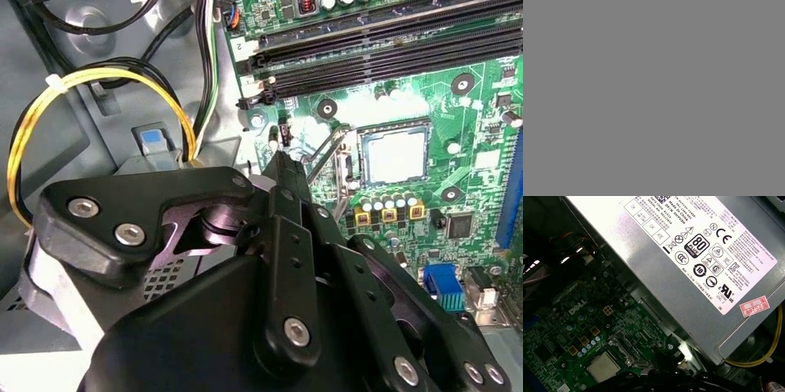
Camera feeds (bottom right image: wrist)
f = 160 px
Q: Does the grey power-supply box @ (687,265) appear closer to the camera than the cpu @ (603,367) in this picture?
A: Yes
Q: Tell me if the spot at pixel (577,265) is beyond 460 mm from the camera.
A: No
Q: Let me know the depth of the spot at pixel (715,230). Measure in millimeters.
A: 86 mm
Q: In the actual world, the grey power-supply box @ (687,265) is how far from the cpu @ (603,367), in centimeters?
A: 18.2 cm
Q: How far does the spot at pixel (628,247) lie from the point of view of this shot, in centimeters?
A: 8.3 cm
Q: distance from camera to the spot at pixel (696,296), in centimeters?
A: 8.2 cm
